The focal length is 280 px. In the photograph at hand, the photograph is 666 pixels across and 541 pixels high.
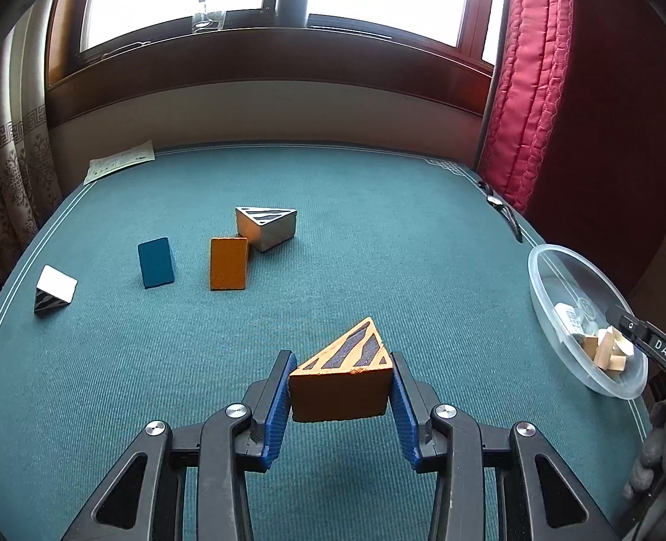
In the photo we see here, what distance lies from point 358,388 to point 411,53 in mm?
604

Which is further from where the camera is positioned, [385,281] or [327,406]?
[385,281]

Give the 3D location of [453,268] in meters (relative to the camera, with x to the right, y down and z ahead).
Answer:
(0.124, -0.003, 0.270)

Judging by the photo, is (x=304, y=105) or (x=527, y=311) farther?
(x=304, y=105)

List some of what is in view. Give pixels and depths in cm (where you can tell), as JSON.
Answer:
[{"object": "red curtain", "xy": [533, 93], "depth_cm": 32.3}, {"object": "orange wedge", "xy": [339, 395], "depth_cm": 10.1}, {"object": "white wedge", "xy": [55, 289]}, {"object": "paper sheet", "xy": [120, 160], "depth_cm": 37.5}, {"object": "blue block", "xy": [157, 263], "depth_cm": 20.2}, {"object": "silver wedge", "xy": [267, 228], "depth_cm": 23.5}]

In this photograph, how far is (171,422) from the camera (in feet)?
0.423

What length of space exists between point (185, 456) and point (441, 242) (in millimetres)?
307

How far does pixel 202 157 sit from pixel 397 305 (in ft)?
1.285

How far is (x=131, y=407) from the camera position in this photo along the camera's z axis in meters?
0.128

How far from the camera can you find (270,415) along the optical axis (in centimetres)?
7.5

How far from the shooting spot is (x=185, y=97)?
40.9cm

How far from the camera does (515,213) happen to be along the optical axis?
0.408m

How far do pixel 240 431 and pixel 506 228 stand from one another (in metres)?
0.427

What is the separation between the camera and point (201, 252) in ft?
0.786

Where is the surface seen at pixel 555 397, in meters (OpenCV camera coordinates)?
(0.193, 0.107, 0.164)

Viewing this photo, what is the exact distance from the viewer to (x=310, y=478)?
0.120m

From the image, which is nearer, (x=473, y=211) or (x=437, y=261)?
(x=437, y=261)

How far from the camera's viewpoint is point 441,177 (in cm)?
45.5
